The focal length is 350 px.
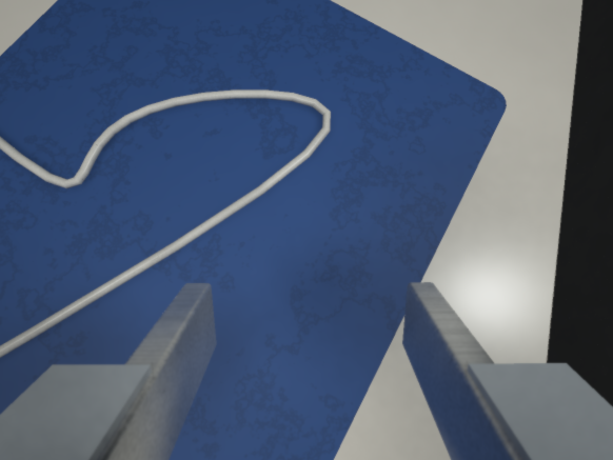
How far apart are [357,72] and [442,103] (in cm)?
5.9

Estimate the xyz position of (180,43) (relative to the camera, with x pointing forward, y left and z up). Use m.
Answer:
(0.220, 0.081, 0.120)

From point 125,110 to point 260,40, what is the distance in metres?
0.096

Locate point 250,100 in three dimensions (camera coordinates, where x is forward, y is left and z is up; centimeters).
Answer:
(21.4, 3.5, 8.1)

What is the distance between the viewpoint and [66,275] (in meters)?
0.184

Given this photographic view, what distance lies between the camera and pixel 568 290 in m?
0.491

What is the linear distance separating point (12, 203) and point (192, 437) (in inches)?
6.21

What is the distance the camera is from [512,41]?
0.238 m

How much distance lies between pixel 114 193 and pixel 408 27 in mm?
218

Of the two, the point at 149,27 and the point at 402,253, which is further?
the point at 149,27

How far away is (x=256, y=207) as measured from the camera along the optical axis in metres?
0.198

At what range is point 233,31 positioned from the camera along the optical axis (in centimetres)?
22.5

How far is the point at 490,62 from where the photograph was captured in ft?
0.763

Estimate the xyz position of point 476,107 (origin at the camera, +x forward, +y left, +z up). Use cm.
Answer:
(22.3, -11.1, 8.0)

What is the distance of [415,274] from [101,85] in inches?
8.61

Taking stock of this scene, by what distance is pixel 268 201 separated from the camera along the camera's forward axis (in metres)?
0.200

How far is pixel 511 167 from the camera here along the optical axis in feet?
0.706

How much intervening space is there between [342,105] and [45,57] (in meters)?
0.186

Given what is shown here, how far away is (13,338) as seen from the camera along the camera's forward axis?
17.2cm
